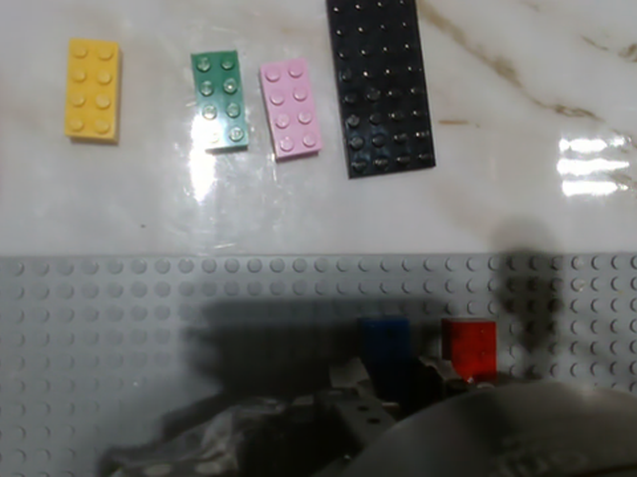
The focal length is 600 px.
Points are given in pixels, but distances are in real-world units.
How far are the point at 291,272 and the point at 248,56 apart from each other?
78 millimetres

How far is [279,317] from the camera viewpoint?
0.213 metres

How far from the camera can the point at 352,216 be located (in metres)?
0.218

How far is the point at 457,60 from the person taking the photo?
0.738 ft

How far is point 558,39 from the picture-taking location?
0.232 meters

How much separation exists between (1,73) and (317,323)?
0.452ft

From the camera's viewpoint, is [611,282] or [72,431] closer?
[72,431]

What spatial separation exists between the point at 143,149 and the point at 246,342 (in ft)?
0.251

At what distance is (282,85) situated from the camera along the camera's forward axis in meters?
0.206

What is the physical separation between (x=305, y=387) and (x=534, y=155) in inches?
4.75

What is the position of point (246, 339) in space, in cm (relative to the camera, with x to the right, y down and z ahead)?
(-2.5, 3.6, 21.0)

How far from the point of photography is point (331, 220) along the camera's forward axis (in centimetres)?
21.7

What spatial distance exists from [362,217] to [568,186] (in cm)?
8.0

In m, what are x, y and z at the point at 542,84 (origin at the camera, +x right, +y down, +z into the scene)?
(0.083, -0.058, 0.231)

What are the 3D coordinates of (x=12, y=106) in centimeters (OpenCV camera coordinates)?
(-10.3, -4.4, 19.8)

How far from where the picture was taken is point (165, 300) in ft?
0.675

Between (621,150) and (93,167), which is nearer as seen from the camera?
(93,167)

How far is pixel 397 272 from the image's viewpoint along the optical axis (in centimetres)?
22.0

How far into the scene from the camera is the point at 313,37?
0.708 feet

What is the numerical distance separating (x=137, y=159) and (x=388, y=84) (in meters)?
0.093

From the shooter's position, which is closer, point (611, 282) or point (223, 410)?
point (223, 410)
